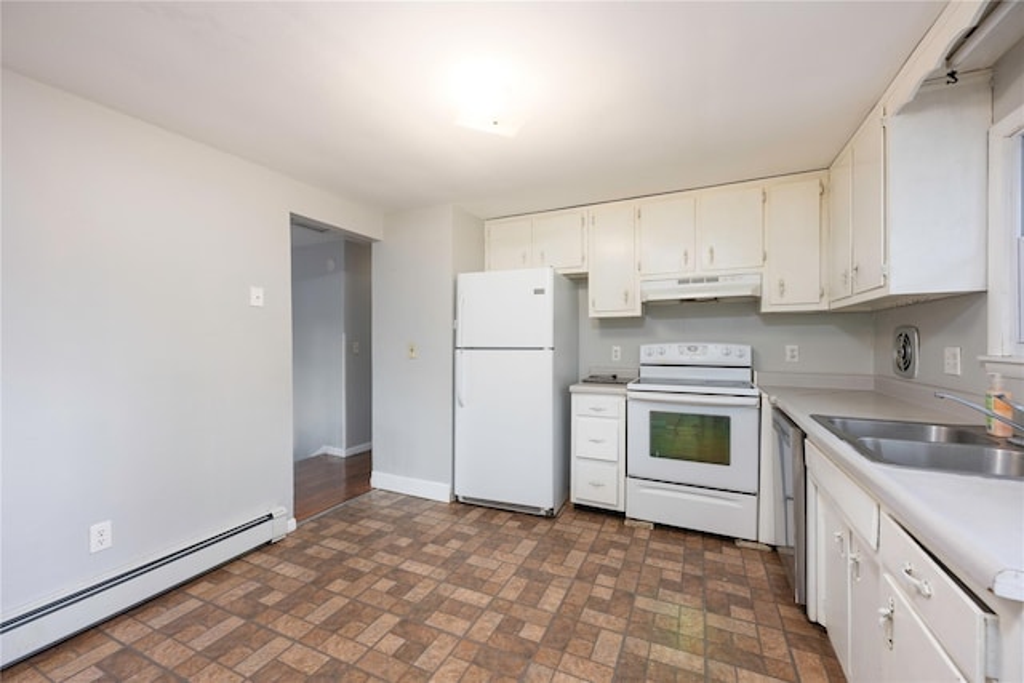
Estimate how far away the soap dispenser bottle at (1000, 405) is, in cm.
136.0
